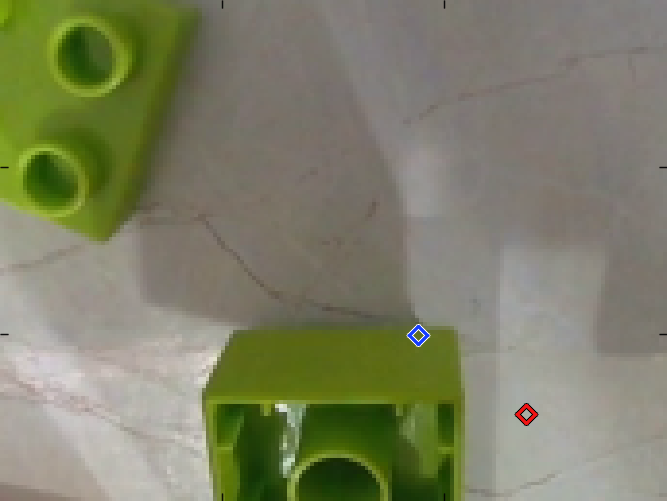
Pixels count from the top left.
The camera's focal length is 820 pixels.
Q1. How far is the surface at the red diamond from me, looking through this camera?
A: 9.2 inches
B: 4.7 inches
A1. B

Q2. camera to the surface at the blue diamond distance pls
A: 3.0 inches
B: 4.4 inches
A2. B

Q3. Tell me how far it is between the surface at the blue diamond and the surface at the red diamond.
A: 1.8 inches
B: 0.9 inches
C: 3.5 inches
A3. B

